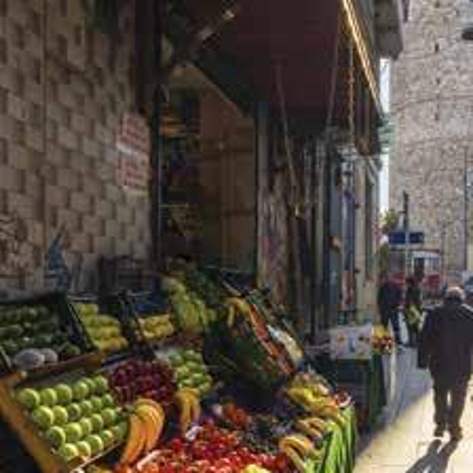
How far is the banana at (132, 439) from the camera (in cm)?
527.5
